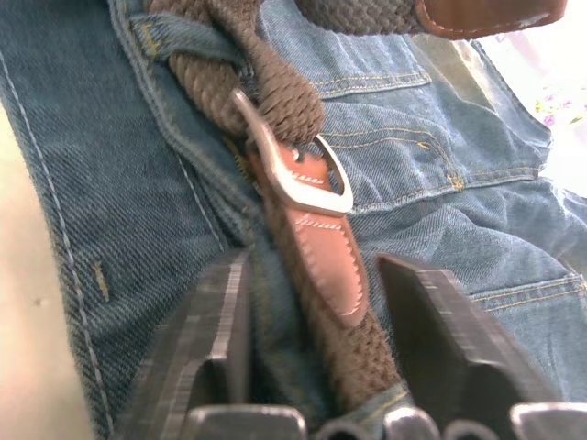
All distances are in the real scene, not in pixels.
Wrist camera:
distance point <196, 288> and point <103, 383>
It's about 3.0 cm.

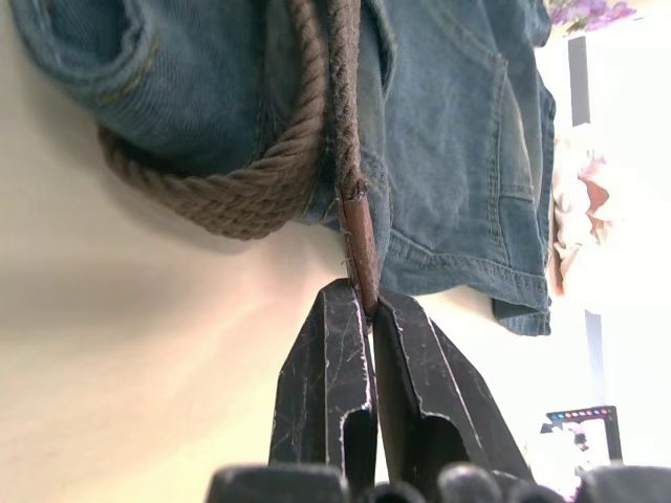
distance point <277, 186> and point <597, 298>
It's about 62.0 cm.

